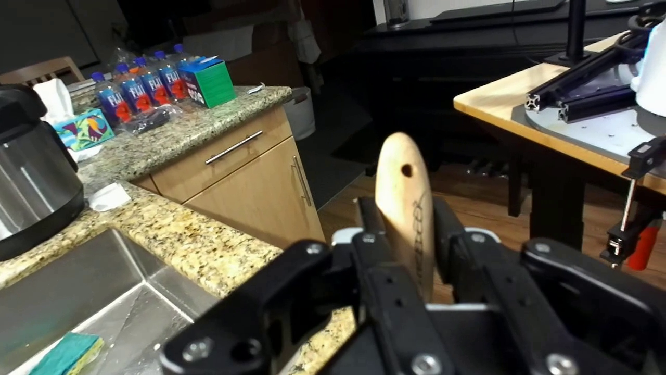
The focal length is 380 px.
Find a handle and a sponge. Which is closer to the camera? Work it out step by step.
Handle: at (220, 155), depth ≈ 106.1 cm
Sponge: at (75, 352), depth ≈ 61.3 cm
Compare the depths: 61.3 < 106.1
Closer: sponge
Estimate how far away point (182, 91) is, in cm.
132.5
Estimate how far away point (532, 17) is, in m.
1.437
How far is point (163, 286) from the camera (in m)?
0.711
